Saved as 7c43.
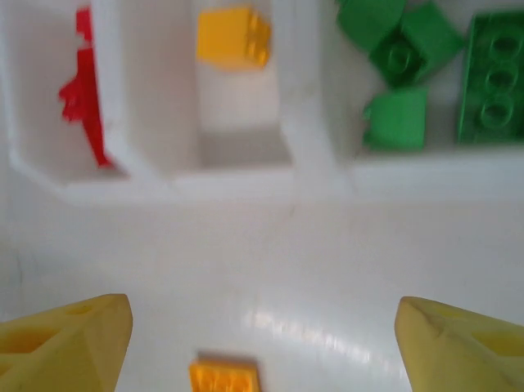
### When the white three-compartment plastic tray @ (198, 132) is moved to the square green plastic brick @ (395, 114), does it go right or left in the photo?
Right.

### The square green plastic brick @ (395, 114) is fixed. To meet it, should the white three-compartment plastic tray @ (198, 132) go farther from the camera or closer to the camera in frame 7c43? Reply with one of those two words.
Closer.

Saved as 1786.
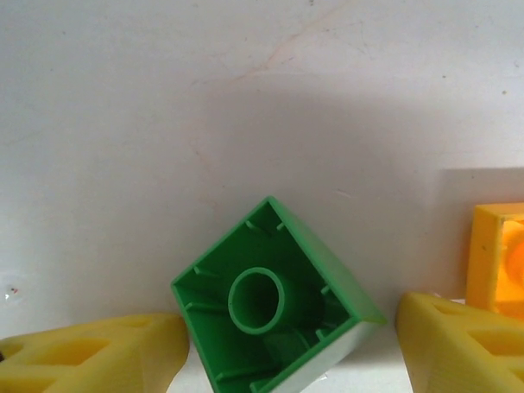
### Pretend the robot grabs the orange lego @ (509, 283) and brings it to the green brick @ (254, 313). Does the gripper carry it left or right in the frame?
Left.

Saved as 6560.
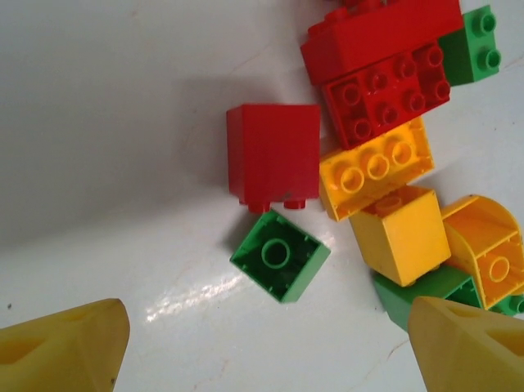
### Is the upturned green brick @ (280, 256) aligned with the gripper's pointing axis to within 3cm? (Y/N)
Y.

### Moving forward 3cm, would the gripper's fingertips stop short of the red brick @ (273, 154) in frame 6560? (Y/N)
Y.

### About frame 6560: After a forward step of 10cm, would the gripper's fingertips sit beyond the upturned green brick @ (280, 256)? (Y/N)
Y.

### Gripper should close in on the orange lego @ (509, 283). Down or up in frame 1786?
Up.

